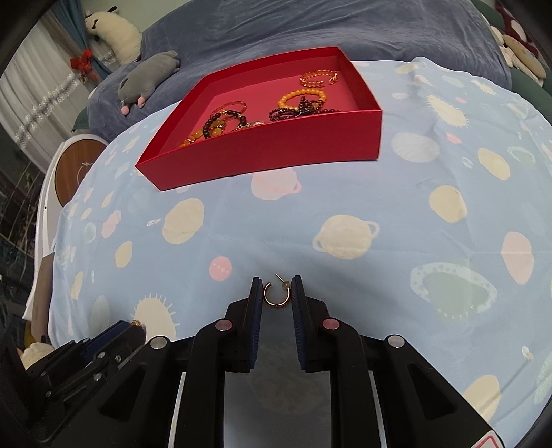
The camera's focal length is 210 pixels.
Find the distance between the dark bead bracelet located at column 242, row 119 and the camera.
0.24 m

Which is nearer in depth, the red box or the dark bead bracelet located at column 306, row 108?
the red box

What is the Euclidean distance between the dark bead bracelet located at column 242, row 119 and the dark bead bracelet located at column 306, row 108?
0.08 m

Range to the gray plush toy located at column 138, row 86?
0.74 m

